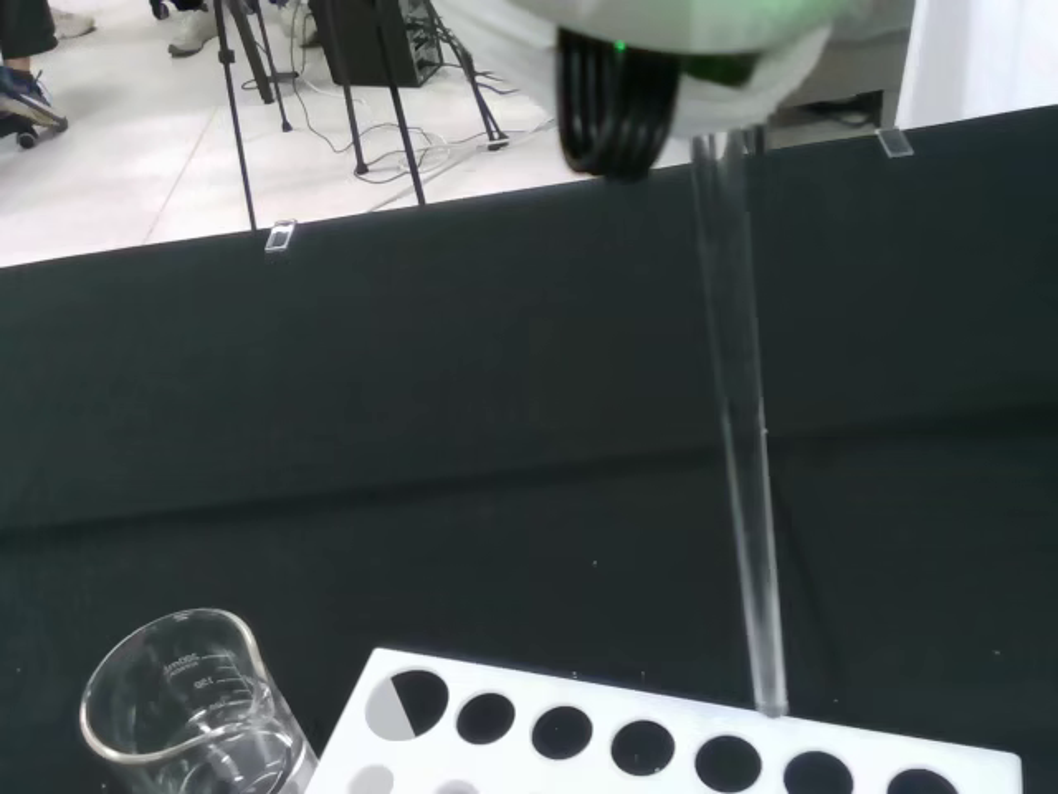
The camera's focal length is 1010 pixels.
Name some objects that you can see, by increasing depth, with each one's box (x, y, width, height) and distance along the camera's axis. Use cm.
1. glass beaker: [79, 609, 238, 185], 43.4 cm
2. clear plastic clip: [876, 127, 38, 32], 81.0 cm
3. clear plastic clip: [264, 220, 34, 33], 85.3 cm
4. black tripod: [213, 0, 80, 230], 291.9 cm

